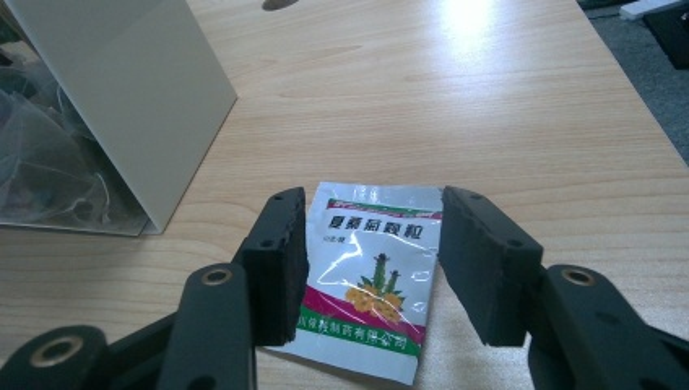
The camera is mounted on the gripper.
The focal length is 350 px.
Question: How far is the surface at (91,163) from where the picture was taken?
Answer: ~0.171 metres.

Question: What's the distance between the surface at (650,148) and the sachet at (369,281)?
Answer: ~0.140 metres.

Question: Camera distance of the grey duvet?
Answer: Not in frame.

